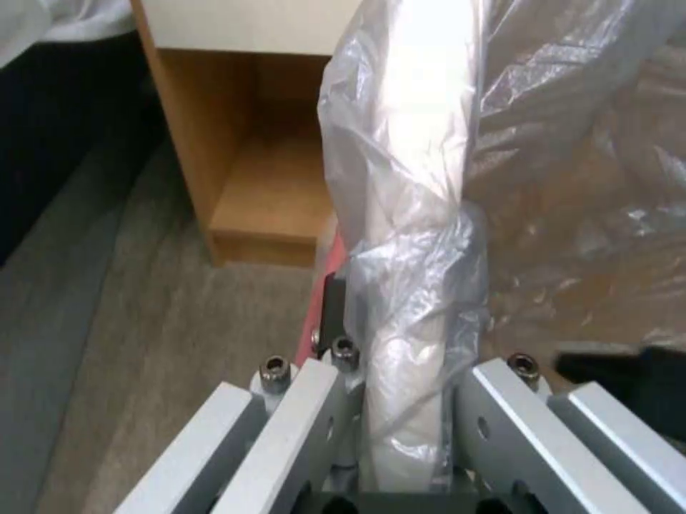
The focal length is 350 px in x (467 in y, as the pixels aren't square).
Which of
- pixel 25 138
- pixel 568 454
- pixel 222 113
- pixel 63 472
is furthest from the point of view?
pixel 222 113

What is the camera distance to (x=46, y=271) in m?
0.442

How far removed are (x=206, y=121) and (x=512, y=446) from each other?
1.755ft

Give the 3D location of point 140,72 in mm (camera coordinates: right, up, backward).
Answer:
(-299, 205, -511)

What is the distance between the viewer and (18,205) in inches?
13.33

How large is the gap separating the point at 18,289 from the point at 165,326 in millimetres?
176

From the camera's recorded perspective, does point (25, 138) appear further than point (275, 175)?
No

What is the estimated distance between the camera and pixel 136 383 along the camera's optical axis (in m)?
0.486

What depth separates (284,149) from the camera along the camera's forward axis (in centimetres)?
65.8

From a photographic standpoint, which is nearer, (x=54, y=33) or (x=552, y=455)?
(x=552, y=455)

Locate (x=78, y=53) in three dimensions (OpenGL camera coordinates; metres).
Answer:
(-0.294, 0.170, -0.384)

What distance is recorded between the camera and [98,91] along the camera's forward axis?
1.395 ft

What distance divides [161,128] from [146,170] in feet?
0.331

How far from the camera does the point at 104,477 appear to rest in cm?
42.5

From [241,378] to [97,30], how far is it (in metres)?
0.358

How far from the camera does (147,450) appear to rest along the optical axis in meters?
0.441

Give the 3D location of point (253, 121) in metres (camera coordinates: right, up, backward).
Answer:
(-0.181, 0.208, -0.706)

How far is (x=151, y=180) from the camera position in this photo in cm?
69.8

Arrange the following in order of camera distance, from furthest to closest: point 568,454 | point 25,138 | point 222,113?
1. point 222,113
2. point 25,138
3. point 568,454

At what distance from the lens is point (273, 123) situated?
2.314 ft

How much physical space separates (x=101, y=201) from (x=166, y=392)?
0.961 feet

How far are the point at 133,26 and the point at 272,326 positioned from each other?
1.128ft

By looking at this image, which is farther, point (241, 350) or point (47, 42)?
point (241, 350)
